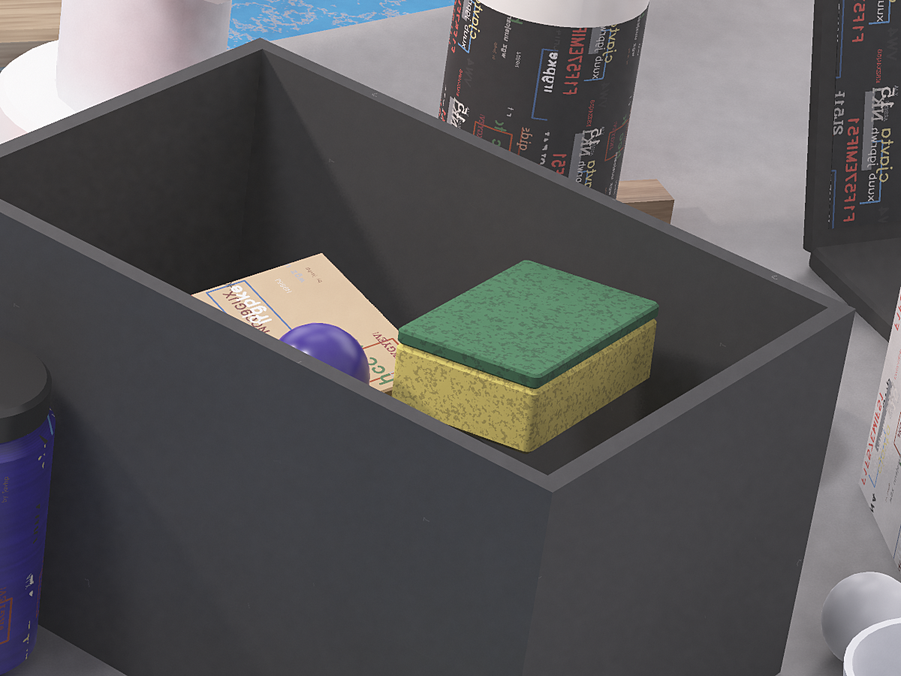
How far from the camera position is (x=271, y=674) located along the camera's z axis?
1.392 metres

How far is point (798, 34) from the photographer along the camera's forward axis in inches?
81.13

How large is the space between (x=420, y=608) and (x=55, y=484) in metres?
0.178

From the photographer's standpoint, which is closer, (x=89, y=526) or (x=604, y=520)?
(x=604, y=520)

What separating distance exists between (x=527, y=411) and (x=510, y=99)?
1.069ft

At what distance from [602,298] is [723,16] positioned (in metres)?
0.655

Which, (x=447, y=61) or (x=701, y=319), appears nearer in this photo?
(x=701, y=319)

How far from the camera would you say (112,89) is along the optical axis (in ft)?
5.797

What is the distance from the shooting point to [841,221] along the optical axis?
1.812 metres

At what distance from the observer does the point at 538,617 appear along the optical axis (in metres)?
1.304

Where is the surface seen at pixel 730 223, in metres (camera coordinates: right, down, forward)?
(0.140, -0.057, 1.847)

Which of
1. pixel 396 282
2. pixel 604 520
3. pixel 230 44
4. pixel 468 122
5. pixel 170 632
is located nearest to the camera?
pixel 604 520

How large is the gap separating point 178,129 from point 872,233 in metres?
0.436

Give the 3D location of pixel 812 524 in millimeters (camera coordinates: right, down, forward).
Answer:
(157, 81, 1607)

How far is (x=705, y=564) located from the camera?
1.401 m

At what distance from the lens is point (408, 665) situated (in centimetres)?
134.5

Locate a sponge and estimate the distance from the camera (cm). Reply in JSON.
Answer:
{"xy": [525, 354], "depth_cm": 138.4}

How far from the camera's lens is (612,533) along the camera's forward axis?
1.326m
